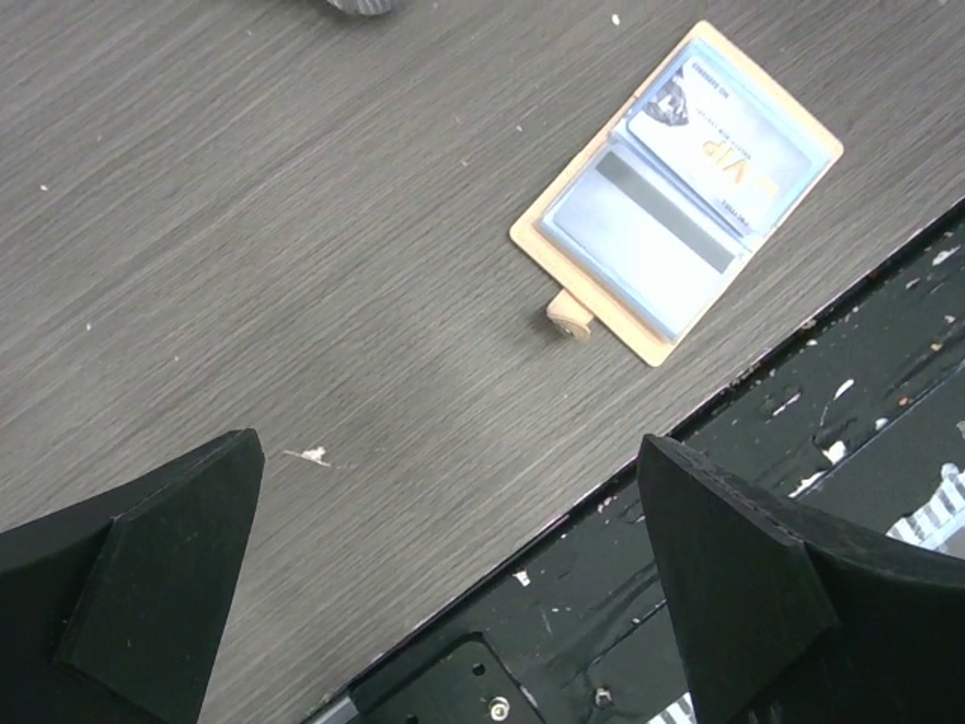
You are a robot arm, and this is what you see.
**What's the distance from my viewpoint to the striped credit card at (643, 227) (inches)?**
13.1 in

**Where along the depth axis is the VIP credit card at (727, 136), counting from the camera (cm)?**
33.6 cm

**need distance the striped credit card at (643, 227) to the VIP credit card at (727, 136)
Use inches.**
2.6 in

